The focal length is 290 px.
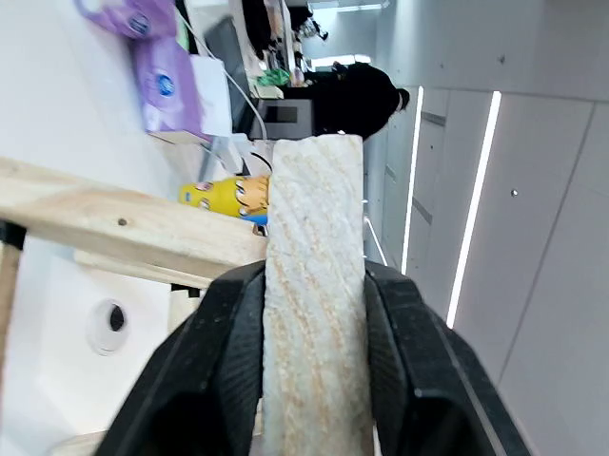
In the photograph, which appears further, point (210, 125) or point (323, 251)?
point (210, 125)

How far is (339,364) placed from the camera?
7.2 cm

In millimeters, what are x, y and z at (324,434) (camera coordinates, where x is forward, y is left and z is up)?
(69, -3, -45)

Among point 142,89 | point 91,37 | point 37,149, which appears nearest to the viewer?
point 37,149

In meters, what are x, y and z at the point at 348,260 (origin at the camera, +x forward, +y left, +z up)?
(0.080, -0.011, -0.003)

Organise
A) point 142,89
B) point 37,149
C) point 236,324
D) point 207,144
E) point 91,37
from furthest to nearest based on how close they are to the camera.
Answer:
point 207,144 → point 142,89 → point 91,37 → point 37,149 → point 236,324

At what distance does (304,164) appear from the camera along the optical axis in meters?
0.089

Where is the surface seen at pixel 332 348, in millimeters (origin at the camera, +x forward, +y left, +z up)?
(73, -6, -25)

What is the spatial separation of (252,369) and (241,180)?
1.504ft

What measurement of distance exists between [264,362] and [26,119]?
307mm

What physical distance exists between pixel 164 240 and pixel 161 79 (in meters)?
0.393

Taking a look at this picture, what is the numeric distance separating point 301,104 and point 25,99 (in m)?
0.876

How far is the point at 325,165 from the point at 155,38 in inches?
17.55

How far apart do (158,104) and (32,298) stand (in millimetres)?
298

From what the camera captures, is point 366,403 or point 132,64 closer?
point 366,403

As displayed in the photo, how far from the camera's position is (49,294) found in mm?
247

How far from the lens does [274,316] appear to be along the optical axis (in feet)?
0.248

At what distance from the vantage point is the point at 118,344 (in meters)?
0.319

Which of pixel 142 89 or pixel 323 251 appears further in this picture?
pixel 142 89

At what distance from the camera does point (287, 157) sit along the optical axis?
9.0 cm

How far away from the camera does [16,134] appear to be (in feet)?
0.738

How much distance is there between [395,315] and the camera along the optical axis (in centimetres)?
6.1

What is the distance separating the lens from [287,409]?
0.070 metres
